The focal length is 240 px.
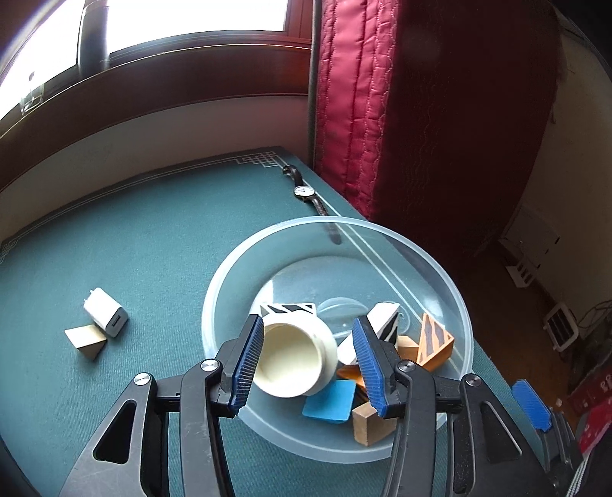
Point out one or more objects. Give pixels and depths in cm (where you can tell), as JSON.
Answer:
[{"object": "bare wooden prism", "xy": [86, 340]}, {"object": "flat blue square tile", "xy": [330, 401], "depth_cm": 13.7}, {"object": "cream round jar", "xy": [294, 357], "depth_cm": 14.0}, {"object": "green woven mat", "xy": [152, 237], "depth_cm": 25.0}, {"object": "orange wedge", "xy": [436, 344], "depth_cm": 15.5}, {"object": "translucent plastic bowl", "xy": [454, 301], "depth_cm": 18.9}]

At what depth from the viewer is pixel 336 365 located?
0.146 metres

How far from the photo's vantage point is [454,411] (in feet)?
0.197

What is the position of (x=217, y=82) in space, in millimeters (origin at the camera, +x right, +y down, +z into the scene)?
(-160, -317, 314)

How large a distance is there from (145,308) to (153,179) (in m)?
0.278

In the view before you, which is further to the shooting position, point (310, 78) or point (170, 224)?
point (310, 78)

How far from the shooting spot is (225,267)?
0.191m

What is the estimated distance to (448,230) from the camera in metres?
0.463

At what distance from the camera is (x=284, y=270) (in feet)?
0.774

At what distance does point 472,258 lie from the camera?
32.64 inches

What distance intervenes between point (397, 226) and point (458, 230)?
27.0 centimetres

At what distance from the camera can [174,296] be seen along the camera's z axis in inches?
7.90

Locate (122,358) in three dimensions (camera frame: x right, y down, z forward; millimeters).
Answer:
(-161, 87, 146)

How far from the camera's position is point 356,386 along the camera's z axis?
0.138m

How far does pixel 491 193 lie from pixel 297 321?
637mm

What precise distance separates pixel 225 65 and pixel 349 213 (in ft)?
1.144

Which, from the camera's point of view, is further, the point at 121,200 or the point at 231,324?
the point at 121,200

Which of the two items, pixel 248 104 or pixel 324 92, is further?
pixel 248 104
